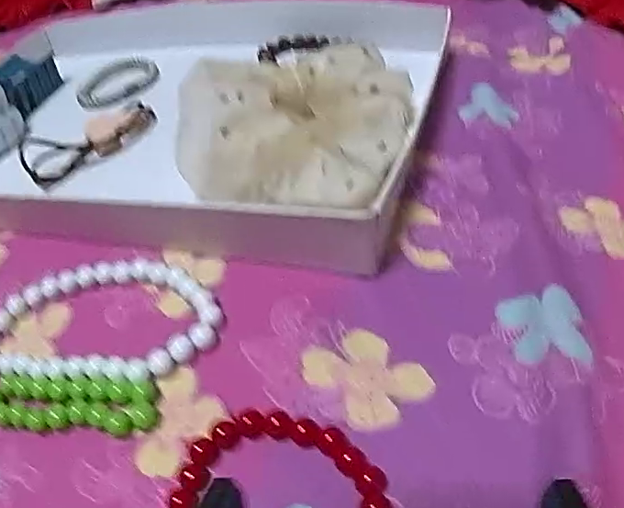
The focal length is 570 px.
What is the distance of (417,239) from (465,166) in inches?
2.20

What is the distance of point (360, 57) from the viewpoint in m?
0.289

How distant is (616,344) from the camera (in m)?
0.185

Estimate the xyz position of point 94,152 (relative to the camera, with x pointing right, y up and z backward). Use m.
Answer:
(-0.128, 0.063, -0.313)

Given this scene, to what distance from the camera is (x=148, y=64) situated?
38.0 centimetres

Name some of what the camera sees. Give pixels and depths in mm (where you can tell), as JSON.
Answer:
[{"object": "green bead bracelet", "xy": [69, 401]}, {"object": "red bead bracelet", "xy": [284, 503]}, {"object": "cream scrunchie", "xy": [295, 125], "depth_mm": 248}]

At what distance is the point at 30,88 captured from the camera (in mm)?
365

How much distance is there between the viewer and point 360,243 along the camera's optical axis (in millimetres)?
208

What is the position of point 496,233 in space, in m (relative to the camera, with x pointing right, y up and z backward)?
(0.078, 0.010, -0.231)

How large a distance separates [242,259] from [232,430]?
0.080m

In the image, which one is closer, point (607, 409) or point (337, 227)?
point (607, 409)

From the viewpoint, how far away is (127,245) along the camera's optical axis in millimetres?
254

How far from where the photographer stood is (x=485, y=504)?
0.498 feet

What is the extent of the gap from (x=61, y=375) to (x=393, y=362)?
12.6cm

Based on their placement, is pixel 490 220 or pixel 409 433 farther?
pixel 490 220

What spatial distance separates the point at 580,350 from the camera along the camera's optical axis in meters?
0.172

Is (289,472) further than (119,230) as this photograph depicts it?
No

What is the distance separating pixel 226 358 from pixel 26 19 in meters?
0.554
